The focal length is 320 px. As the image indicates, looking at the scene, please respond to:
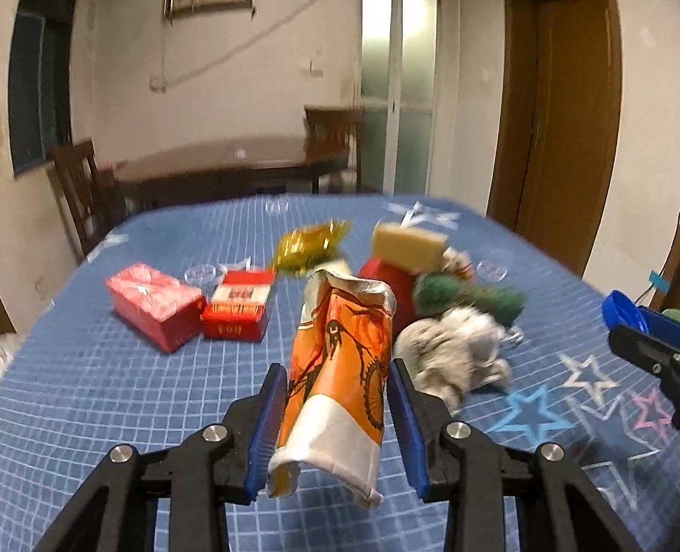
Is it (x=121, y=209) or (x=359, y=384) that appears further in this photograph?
(x=121, y=209)

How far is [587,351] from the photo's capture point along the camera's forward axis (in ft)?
0.818

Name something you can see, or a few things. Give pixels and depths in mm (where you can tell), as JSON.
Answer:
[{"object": "yellow sponge", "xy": [408, 247], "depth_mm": 231}, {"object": "blue tablecloth", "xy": [89, 399], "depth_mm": 186}, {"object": "green scrubber", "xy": [471, 294], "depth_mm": 220}, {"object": "yellow foil wrapper", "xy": [308, 244], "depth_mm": 375}, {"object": "white rag", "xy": [455, 352], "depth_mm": 187}, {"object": "red apple", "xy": [382, 276]}]

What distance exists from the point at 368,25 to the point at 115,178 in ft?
6.351

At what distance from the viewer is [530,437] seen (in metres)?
0.175

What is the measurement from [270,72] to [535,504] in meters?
2.244

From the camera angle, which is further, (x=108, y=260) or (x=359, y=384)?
(x=108, y=260)

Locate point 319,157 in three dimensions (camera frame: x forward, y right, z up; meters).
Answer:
(1.109, -0.072, 0.431)

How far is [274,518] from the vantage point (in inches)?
5.25

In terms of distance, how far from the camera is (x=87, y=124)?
4.949 feet

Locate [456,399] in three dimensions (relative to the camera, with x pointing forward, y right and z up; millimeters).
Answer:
(180, 73, -76)

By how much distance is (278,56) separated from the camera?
1709mm

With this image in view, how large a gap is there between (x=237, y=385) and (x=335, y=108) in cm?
206.8

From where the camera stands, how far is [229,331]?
0.261 meters

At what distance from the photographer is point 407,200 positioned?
0.642m

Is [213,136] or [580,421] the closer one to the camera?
[580,421]

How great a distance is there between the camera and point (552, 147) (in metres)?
1.589

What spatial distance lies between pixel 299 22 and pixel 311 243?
2067 millimetres
